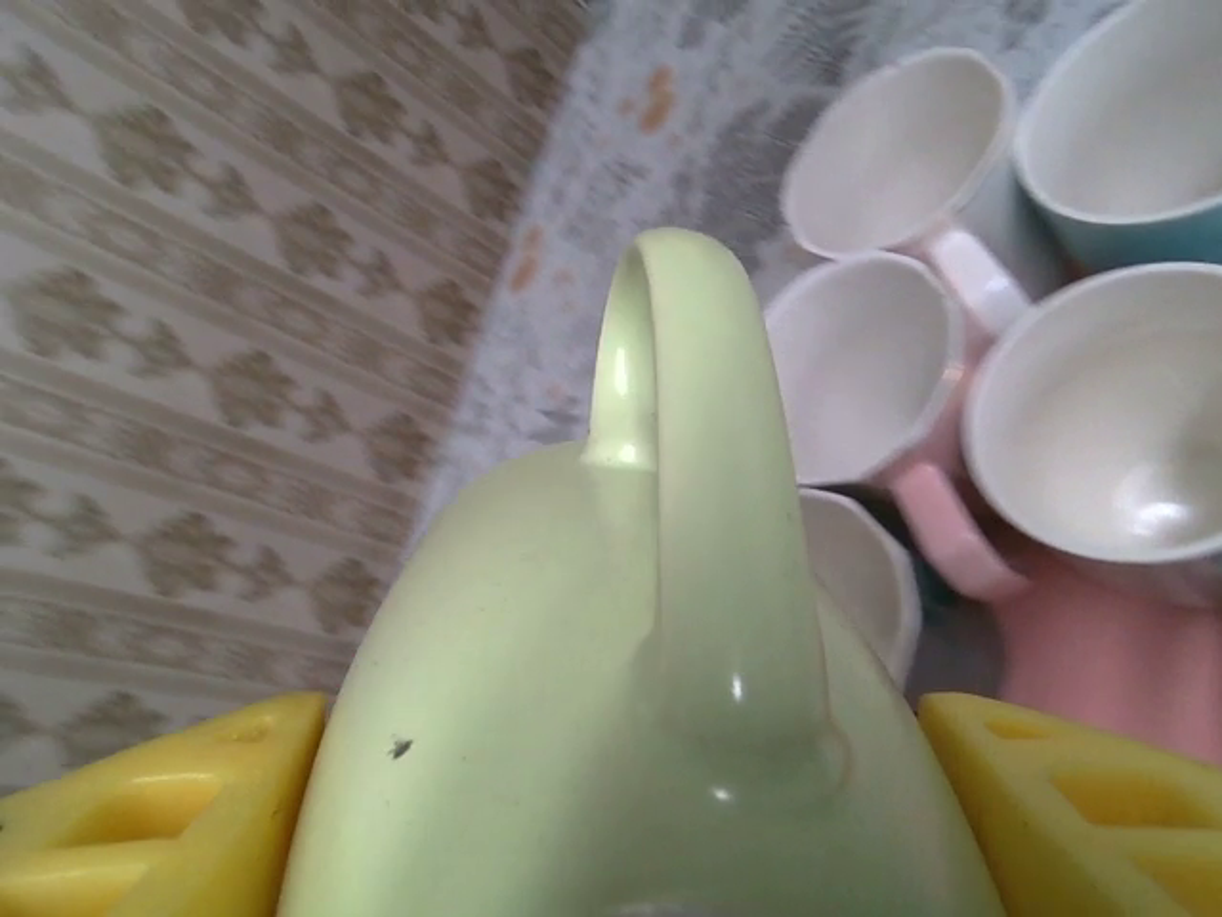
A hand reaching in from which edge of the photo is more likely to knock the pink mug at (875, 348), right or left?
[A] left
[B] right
B

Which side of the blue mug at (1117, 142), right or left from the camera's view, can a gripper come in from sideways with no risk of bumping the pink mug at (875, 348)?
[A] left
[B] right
B

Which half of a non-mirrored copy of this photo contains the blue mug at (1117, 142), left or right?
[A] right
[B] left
A

